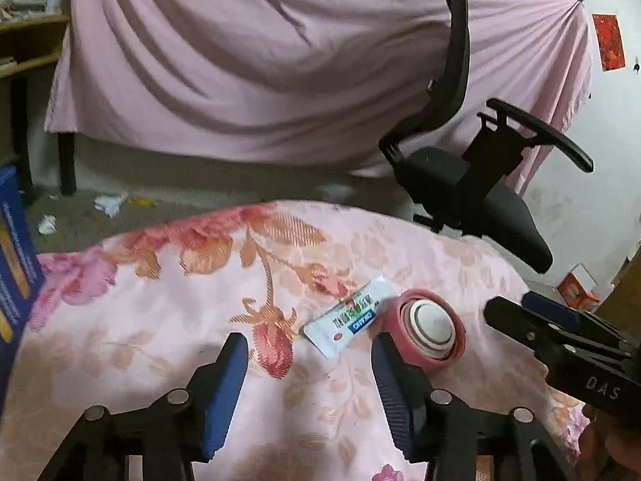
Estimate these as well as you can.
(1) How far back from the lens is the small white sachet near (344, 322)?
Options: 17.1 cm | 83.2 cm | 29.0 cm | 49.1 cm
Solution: 17.1 cm
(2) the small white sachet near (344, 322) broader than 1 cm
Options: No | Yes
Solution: Yes
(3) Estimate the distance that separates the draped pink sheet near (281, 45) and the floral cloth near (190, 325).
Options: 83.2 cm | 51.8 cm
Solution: 83.2 cm
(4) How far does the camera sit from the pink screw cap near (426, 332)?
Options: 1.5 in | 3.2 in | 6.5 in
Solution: 6.5 in
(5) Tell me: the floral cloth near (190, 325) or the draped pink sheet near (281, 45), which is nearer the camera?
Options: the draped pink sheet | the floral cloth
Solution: the floral cloth
